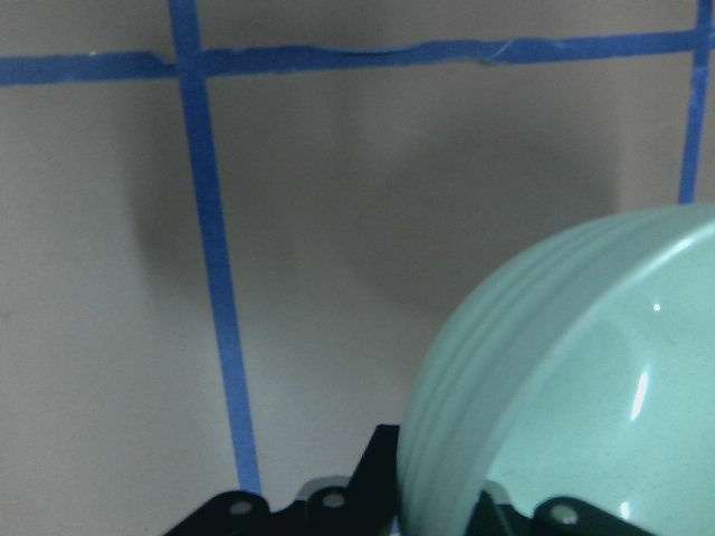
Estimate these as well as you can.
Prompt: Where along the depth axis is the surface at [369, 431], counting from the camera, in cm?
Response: Maybe 26.0 centimetres.

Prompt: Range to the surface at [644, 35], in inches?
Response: Its depth is about 9.7 inches.

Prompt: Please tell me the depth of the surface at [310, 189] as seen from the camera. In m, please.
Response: It's about 0.224 metres away.

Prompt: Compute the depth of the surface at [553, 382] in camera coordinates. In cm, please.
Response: About 17.2 centimetres from the camera.

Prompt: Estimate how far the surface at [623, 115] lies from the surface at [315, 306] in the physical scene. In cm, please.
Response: Straight line: 17.7 centimetres.

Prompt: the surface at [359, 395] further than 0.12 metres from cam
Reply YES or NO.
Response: YES

